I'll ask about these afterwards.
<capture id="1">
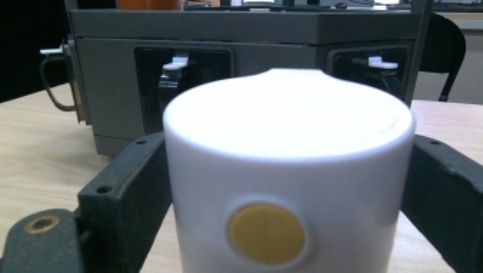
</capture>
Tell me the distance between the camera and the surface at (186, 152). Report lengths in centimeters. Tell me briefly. Roughly 6.8 centimeters from the viewpoint.
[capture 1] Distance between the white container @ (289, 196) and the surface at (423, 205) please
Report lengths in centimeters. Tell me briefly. Best guess: 4.8 centimeters.
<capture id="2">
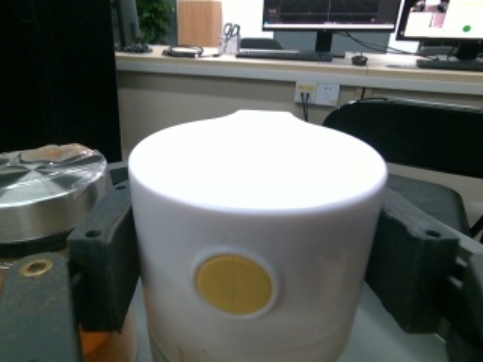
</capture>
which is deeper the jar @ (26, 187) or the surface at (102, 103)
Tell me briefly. I'd go with the surface at (102, 103).
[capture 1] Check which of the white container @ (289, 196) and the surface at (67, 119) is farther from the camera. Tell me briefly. My answer is the surface at (67, 119).
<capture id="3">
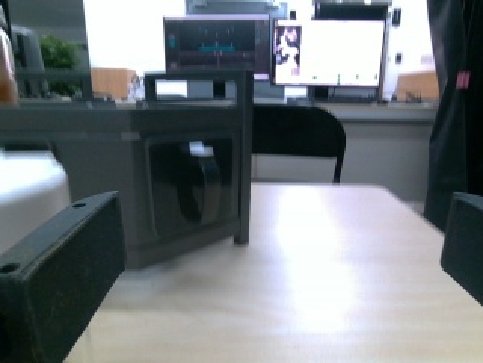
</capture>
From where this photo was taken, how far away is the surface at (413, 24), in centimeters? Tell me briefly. Close to 350.0 centimeters.
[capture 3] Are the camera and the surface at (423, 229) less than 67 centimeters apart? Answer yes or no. yes
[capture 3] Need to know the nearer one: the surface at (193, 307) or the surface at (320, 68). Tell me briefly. The surface at (193, 307), I think.
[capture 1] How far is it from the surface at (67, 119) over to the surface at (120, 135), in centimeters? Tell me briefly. I get 18.2 centimeters.
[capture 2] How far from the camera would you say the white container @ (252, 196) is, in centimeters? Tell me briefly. I'd estimate 6.1 centimeters.
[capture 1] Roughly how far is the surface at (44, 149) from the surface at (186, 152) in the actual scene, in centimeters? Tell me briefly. They're about 32.9 centimeters apart.
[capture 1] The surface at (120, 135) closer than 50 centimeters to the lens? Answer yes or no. yes
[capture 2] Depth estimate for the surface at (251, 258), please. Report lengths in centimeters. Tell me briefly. Roughly 6.1 centimeters from the viewpoint.
